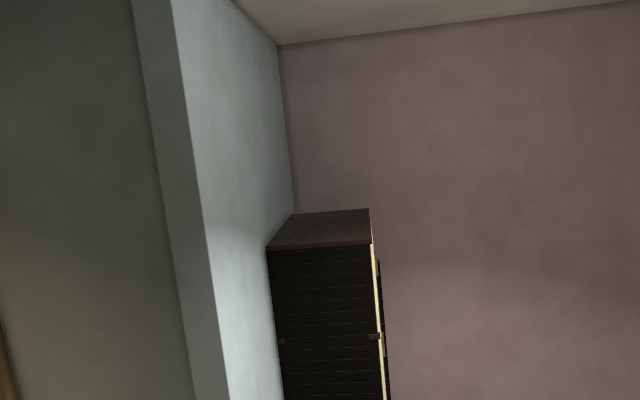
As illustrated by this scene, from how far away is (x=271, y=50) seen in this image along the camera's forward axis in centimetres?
211.9

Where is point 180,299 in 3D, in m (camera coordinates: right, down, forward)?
(-0.364, 0.260, 1.102)

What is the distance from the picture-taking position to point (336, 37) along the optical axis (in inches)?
87.48

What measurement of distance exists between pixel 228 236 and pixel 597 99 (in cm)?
201.9

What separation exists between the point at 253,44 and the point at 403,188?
1.099 metres

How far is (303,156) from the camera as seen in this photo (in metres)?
2.346

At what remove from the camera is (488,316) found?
2.398m

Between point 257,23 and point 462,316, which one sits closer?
point 257,23

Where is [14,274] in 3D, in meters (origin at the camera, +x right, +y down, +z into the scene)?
(-0.846, 0.206, 1.170)

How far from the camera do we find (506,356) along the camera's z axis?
95.55 inches

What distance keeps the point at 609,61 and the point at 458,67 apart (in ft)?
2.424

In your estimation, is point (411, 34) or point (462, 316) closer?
point (411, 34)

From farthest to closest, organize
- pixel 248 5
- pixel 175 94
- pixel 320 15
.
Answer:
pixel 320 15, pixel 248 5, pixel 175 94

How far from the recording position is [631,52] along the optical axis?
6.909 ft

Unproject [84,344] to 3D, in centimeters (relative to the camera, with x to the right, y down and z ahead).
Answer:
(-66.1, 40.6, 118.5)

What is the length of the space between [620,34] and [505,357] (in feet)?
5.938

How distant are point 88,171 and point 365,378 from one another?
4.066ft

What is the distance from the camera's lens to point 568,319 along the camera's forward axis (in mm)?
2358

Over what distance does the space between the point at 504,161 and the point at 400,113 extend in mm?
609

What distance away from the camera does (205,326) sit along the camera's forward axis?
43.62 inches

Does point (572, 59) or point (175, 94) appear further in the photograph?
point (572, 59)

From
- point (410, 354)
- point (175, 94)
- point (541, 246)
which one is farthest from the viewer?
point (410, 354)

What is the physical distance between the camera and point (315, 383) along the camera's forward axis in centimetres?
168.8
